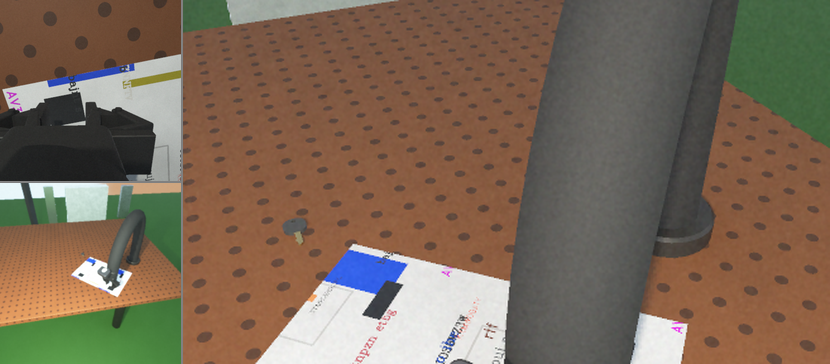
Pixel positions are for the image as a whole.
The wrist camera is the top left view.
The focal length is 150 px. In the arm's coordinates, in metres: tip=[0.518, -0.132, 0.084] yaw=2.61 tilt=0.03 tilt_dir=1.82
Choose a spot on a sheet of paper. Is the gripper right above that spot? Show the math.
Sheet of paper: at (166, 98)
Spot straight below the gripper: (69, 104)
Offset right in the image ≈ 0.094 m
Offset up in the image ≈ 0.003 m
Image right, in the arm's axes = (cos(yaw), sin(yaw)) = (cos(2.61), sin(2.61)) = (-0.862, 0.507)
Image up, in the arm's axes = (-sin(yaw), cos(yaw)) = (-0.507, -0.862)
Move = offset right × image right + offset up × image up = 0.094 × (-0.862, 0.507) + 0.003 × (-0.507, -0.862) = (-0.083, 0.045) m
Goal = tip + move = (0.518, -0.132) + (-0.083, 0.045) = (0.435, -0.087) m
Length of the move = √((-0.083)² + 0.045²) = 0.094 m
Lined up (within 0.02 m)? 0.094 ≥ 0.02, so no
